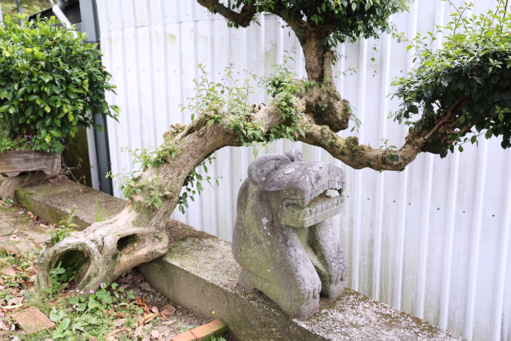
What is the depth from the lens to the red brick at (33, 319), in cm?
242.8
